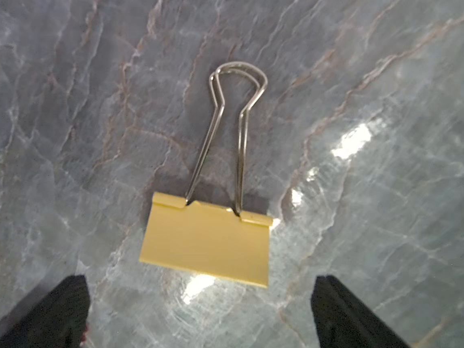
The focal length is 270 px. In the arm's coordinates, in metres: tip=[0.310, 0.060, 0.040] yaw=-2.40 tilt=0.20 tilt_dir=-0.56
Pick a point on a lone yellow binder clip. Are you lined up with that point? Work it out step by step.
Lone yellow binder clip: at (207, 239)
Spot straight below the gripper: (200, 272)
Offset right in the image ≈ 0.002 m
Offset up in the image ≈ 0.010 m
Image right, in the arm's axes = (cos(yaw), sin(yaw)) = (cos(-2.40), sin(-2.40)) = (-0.737, -0.675)
Image up, in the arm's axes = (-sin(yaw), cos(yaw)) = (0.675, -0.737)
Move = offset right × image right + offset up × image up = 0.002 × (-0.737, -0.675) + 0.010 × (0.675, -0.737) = (0.005, -0.009) m
Goal = tip + move = (0.310, 0.060) + (0.005, -0.009) = (0.315, 0.051) m
Length of the move = √(0.005² + (-0.009)²) = 0.010 m
Lined up (within 0.02 m)? 0.010 < 0.02, so yes
